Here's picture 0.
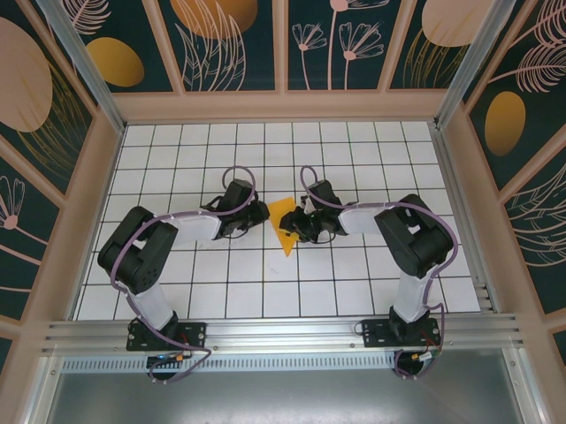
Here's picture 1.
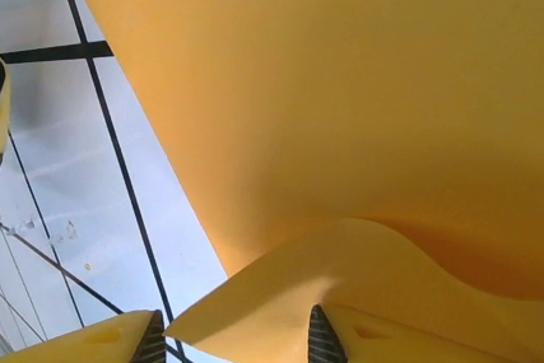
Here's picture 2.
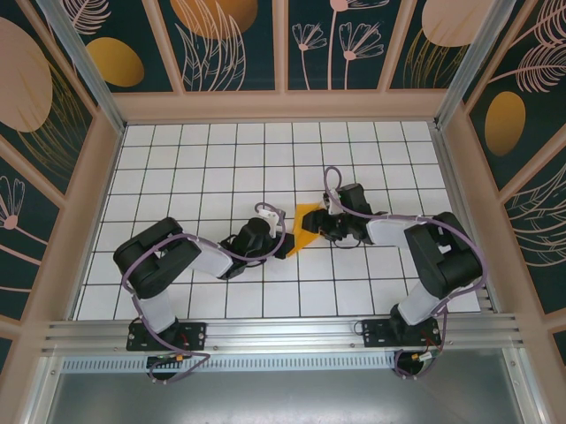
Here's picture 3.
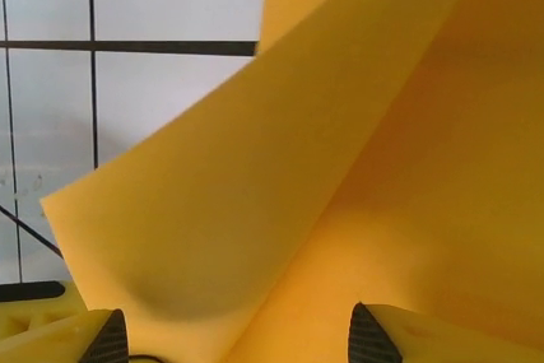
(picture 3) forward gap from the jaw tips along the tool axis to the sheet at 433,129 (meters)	0.021
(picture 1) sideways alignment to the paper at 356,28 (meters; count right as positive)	0.015
